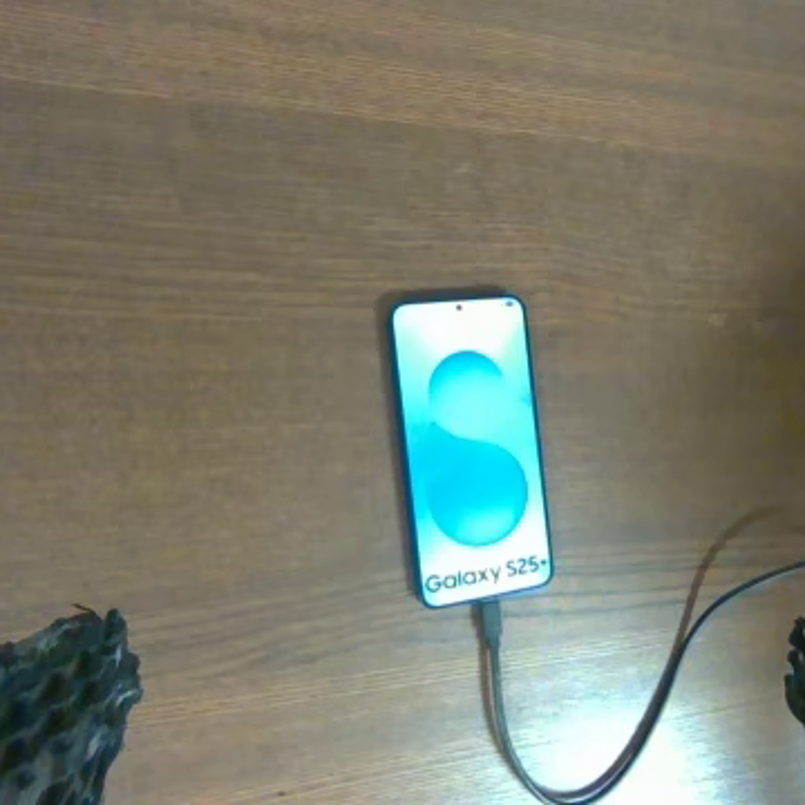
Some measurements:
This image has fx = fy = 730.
distance, fingertips to the phone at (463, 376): 11.4 in
